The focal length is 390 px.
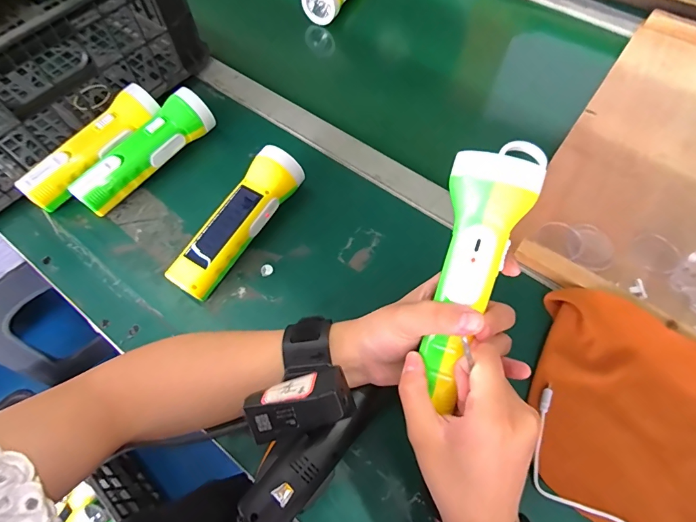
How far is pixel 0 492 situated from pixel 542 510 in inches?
13.81

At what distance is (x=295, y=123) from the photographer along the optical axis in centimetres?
49.4

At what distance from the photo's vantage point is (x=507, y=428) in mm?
204

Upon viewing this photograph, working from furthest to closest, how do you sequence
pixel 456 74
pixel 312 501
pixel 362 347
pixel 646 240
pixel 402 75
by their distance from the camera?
1. pixel 402 75
2. pixel 456 74
3. pixel 646 240
4. pixel 312 501
5. pixel 362 347

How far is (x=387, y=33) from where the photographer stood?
96.7 cm

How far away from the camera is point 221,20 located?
1.106 meters

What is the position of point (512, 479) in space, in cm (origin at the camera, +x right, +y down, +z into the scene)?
(9.2, 12.2, 22.0)

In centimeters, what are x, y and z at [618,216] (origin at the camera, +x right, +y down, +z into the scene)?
(29.1, -4.8, 42.2)

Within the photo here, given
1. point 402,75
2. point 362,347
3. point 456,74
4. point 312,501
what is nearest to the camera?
point 362,347

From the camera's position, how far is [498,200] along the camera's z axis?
22.2 centimetres

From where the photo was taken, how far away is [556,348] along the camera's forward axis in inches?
13.82

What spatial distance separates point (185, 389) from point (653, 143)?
573 mm

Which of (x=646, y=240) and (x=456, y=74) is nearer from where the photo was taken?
(x=646, y=240)

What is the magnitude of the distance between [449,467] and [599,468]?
18.6cm

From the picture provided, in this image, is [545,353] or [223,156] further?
[223,156]

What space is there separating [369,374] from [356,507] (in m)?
0.114

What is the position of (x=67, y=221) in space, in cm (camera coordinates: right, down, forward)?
(-30.8, -4.3, 43.0)

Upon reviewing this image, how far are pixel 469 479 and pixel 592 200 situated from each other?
35.2 cm

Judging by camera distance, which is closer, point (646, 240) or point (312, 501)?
point (312, 501)

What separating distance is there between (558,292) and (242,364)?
0.956 ft

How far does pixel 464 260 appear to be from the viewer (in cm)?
23.4

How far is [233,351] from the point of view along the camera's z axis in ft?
0.976

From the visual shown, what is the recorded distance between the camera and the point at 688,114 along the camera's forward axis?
49.0cm
